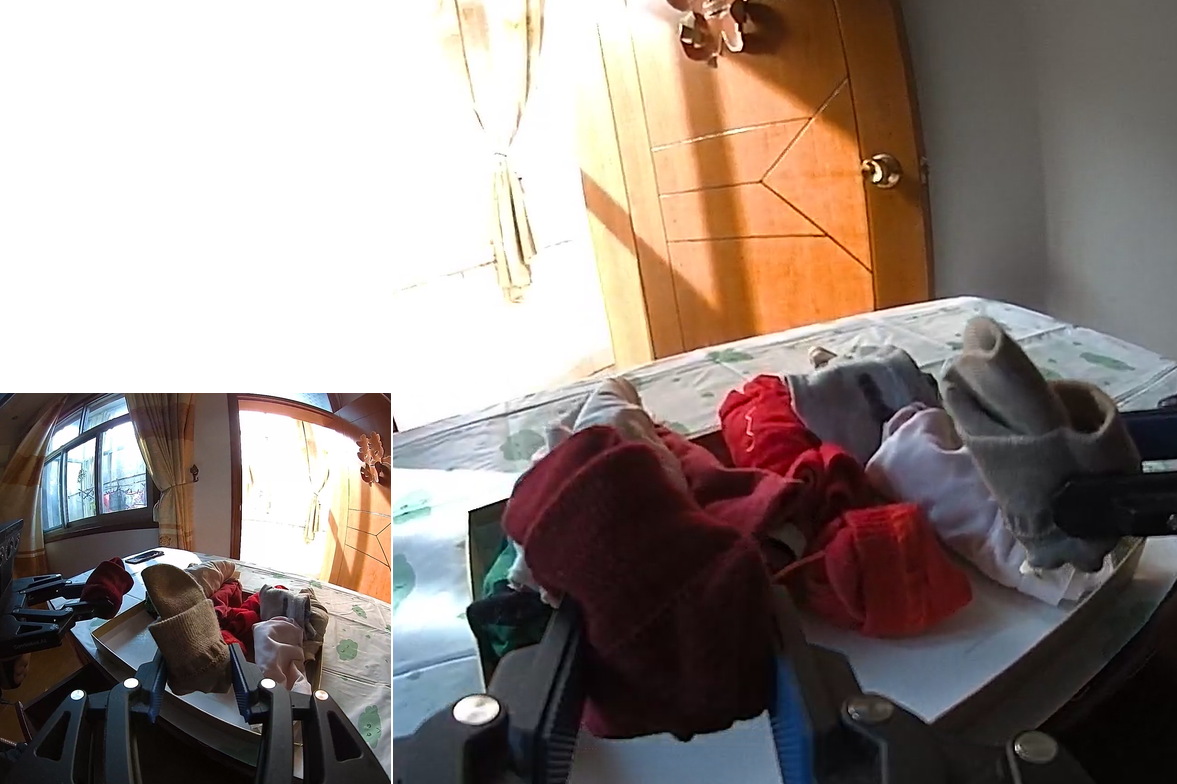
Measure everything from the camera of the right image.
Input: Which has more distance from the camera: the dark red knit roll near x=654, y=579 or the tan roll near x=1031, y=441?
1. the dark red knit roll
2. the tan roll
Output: 2
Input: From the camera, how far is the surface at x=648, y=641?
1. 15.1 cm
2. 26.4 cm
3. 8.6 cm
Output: 3
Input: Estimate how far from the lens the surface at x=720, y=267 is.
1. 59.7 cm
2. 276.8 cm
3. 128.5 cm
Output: 3
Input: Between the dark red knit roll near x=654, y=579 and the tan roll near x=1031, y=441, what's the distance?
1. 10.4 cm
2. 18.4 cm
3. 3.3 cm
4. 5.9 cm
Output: 1
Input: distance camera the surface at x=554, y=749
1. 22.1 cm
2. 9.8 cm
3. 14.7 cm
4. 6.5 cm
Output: 4
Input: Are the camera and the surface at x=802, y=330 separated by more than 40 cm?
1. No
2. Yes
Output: 2
